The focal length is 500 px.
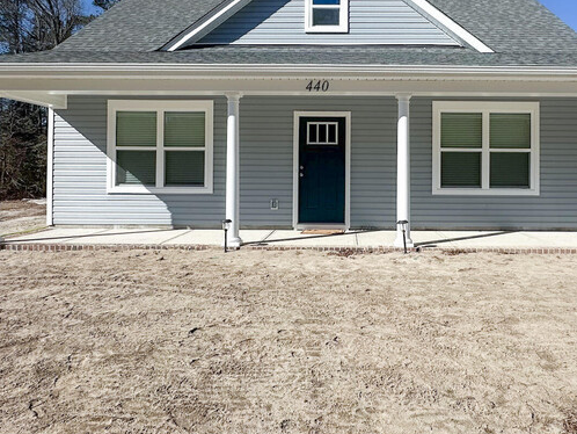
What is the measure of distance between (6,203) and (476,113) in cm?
1481

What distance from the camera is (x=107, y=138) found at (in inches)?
404

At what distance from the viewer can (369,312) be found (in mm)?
5179

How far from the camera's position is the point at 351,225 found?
32.2ft

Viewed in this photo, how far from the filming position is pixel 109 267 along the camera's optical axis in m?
7.36

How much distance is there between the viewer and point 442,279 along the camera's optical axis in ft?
21.0

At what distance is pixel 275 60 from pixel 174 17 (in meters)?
4.36

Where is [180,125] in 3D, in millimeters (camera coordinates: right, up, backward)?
(-2116, 1860, -10136)

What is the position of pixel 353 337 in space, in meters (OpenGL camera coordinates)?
(0.60, -1.04, -4.54)

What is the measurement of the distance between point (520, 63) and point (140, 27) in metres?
8.04

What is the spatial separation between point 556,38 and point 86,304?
9.72 m

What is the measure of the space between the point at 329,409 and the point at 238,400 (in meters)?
0.61

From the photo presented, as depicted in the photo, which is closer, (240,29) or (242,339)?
(242,339)

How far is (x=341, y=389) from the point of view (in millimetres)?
3590

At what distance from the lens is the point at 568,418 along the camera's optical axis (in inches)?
121

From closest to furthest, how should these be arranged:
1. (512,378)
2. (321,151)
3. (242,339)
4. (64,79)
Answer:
(512,378), (242,339), (64,79), (321,151)

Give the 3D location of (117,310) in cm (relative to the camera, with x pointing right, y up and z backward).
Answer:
(-171, -92, -547)

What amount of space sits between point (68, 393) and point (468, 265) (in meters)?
5.34

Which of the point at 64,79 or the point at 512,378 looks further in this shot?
the point at 64,79

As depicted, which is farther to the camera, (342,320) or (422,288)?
(422,288)

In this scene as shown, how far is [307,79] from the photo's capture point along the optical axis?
7.91 m

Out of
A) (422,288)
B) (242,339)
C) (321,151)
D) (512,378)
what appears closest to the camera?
(512,378)

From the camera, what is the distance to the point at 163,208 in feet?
33.7
